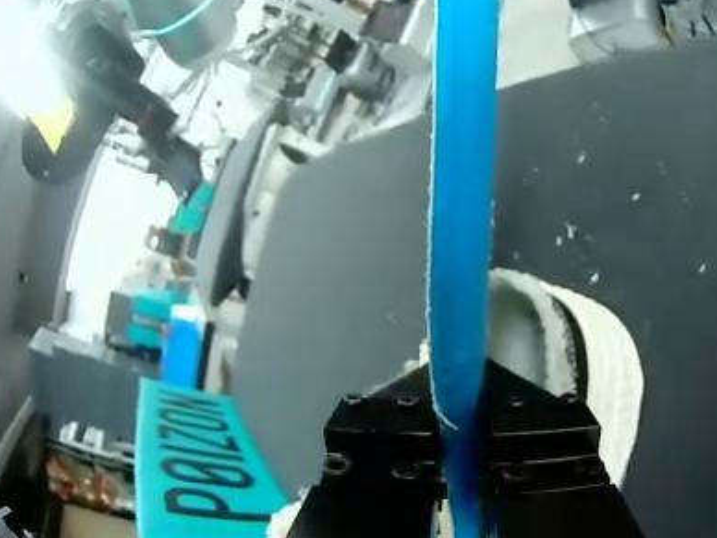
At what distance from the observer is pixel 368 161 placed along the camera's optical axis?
1.220 feet

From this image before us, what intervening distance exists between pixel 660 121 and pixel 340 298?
0.897ft

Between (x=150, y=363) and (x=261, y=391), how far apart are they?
1.454 metres

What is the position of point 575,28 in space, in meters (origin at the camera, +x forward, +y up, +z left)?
(0.677, 0.560, -0.477)

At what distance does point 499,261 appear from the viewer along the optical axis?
0.191 meters

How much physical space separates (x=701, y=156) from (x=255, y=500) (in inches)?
16.88

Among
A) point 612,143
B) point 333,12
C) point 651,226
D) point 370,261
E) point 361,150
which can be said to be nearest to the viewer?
point 651,226

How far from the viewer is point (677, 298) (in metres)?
0.107

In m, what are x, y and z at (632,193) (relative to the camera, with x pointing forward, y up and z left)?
(0.132, 0.030, -0.113)

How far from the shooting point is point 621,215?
135 mm

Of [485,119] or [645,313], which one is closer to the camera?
[485,119]

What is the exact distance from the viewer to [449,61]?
55 millimetres

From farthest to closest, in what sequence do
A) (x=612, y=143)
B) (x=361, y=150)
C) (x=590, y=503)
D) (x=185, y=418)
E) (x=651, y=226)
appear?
(x=185, y=418)
(x=361, y=150)
(x=612, y=143)
(x=651, y=226)
(x=590, y=503)

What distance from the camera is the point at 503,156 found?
208 millimetres

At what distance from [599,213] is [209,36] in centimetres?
42.6

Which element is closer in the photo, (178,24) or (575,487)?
(575,487)

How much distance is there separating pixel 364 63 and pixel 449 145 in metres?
2.290

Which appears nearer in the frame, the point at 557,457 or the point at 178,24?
the point at 557,457

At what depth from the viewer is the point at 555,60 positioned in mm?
1108

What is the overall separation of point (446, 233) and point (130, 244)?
18.756 ft

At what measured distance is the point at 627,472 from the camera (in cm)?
10.6

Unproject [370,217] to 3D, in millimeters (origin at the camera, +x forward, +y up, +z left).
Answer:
(332, 44, -10)

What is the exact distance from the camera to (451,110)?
5.8cm
